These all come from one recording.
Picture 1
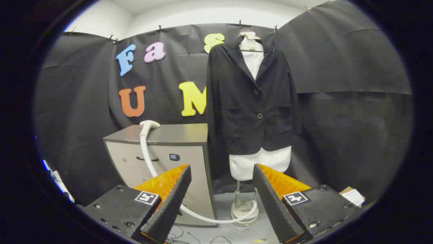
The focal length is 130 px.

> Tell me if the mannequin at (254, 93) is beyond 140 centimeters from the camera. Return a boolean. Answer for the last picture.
false
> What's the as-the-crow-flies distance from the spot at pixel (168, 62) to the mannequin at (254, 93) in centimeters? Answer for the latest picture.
Approximately 89.5 centimeters.
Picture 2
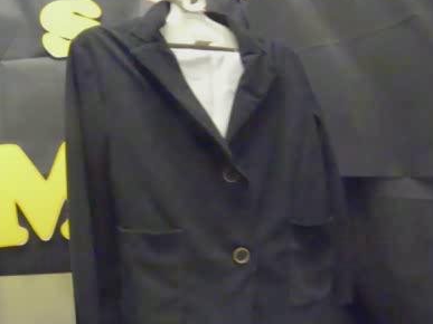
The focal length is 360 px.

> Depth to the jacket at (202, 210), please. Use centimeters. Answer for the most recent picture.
Somewhere near 55.6 centimeters.
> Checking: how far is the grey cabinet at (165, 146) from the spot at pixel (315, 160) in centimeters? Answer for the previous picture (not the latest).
Just about 101.1 centimeters.
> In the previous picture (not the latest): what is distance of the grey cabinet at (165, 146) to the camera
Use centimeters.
Roughly 50.2 centimeters.
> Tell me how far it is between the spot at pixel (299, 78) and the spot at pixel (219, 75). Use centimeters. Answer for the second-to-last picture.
Close to 64.9 centimeters.
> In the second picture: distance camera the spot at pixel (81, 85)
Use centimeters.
The depth is 58.2 centimeters.
